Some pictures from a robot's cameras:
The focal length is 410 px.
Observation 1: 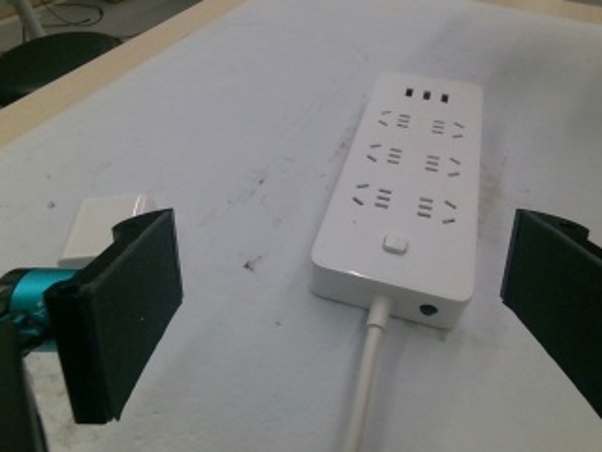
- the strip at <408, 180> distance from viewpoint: 10.3 inches
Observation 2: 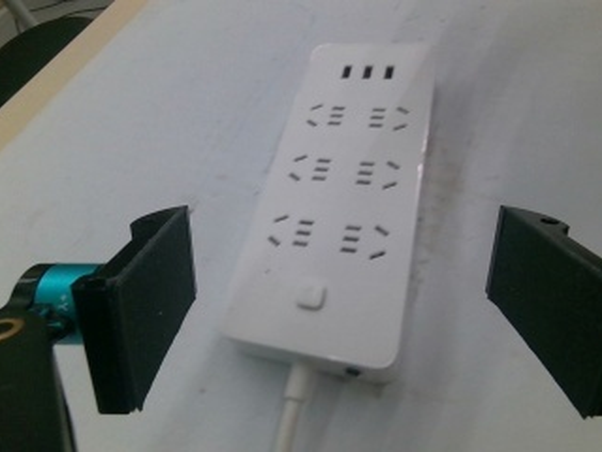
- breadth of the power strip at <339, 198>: 3.4 inches
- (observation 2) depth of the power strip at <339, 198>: 8.7 inches
